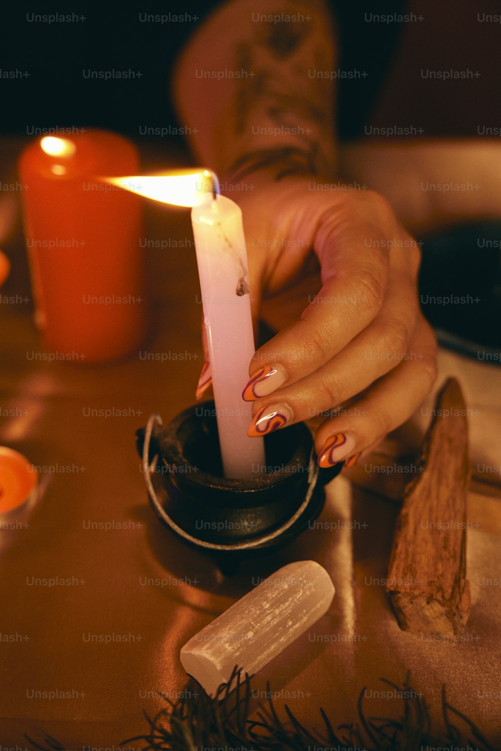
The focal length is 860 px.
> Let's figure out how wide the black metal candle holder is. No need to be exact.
7 centimetres
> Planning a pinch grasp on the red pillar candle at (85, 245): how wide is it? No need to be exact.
5 centimetres
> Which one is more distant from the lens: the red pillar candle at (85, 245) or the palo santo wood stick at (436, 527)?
The red pillar candle
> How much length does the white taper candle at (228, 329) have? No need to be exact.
9 centimetres
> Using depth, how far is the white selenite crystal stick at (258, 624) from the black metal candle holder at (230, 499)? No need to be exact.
4 centimetres
